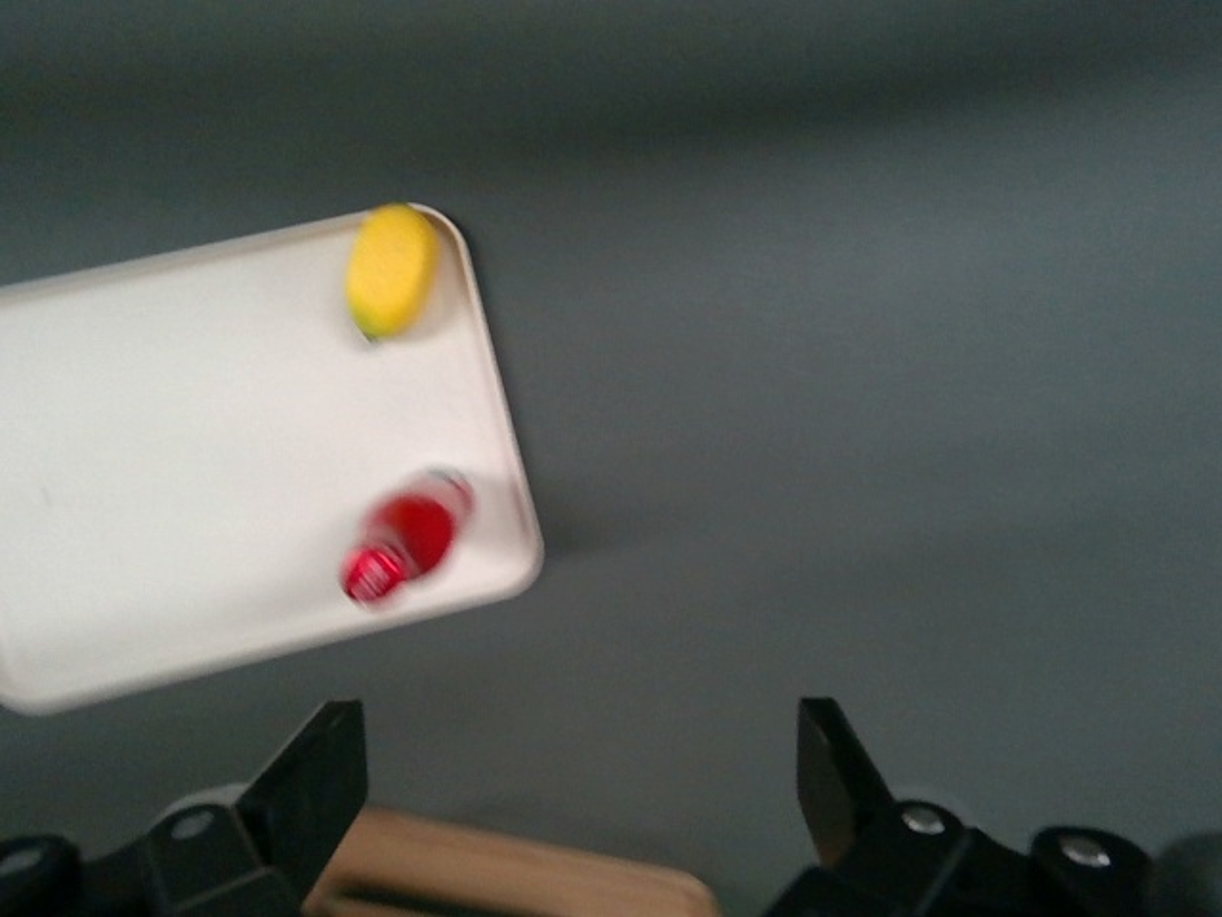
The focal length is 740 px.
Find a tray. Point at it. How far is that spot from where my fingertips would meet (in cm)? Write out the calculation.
Where the fingertips would meet: at (573, 712), depth ≈ 15.5 cm
Tray: at (172, 440), depth ≈ 48.3 cm
Forward = object depth - fingertip depth = 48.3 - 15.5 = 32.8 cm
Right of the fingertips ≈ -28.6 cm
Down from the fingertips ≈ -6.6 cm
Total distance = √(forward² + right² + down²) = √(32.8² + (-28.6)² + (-6.6)²) = 44.0 cm
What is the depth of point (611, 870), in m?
0.498
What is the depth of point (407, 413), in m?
0.492
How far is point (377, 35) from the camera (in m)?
0.463
